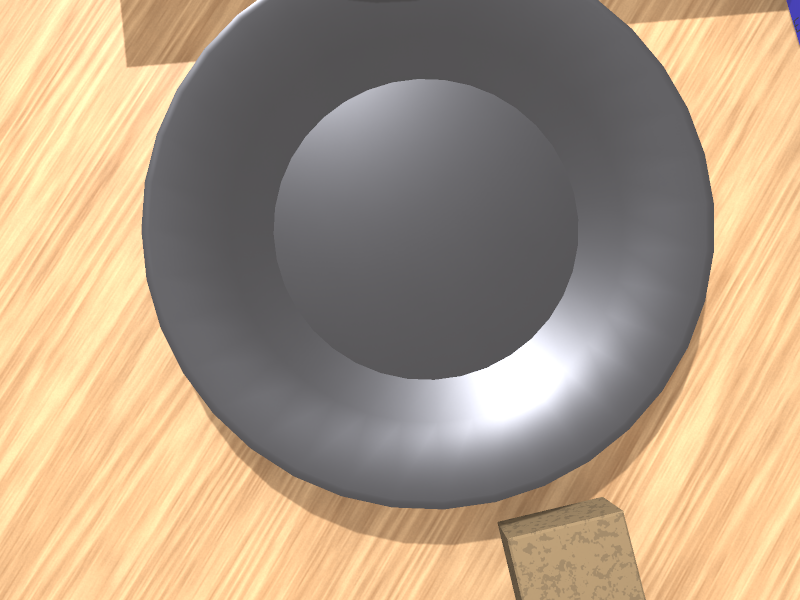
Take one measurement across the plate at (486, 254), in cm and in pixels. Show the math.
Physical span ≈ 21.8 cm
Edge pixels: (144, 254), (712, 254)
Span in pixels = 712 − 144 = 568 px
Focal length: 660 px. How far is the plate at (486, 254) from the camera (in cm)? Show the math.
Depth = focal length × physical span / span in pixels = 660 × 21.8 / 568 = 25.3 cm
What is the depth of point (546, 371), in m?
0.266
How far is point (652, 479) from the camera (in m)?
0.271
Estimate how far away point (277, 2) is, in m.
0.264
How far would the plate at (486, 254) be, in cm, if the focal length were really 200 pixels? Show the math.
Depth = focal length × physical span / span in pixels = 200 × 21.8 / 568 = 7.7 cm
